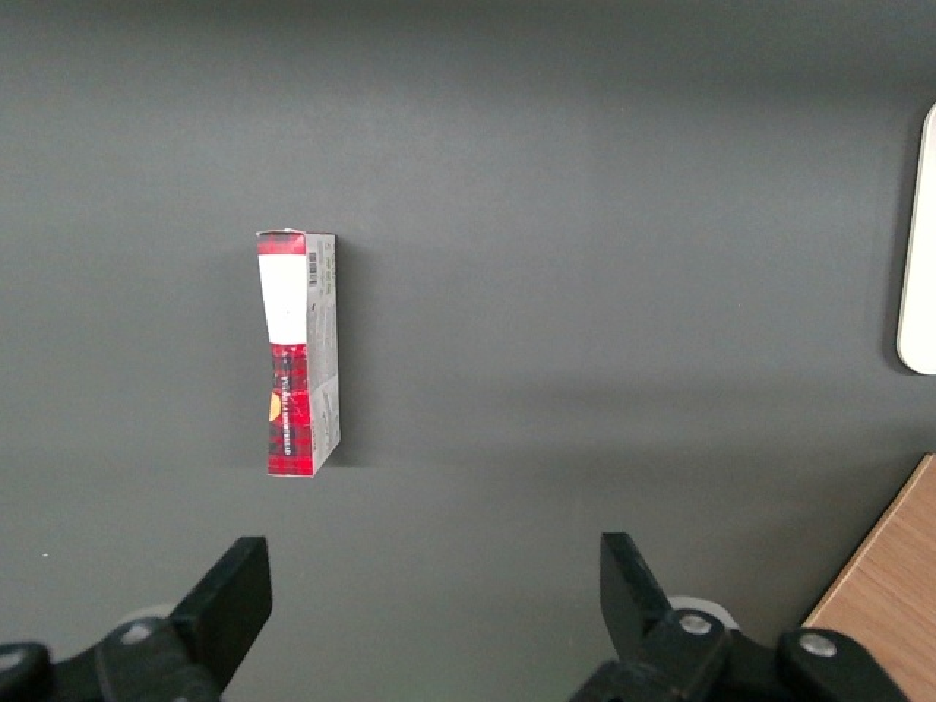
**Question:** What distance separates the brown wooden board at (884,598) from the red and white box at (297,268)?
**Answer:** about 599mm

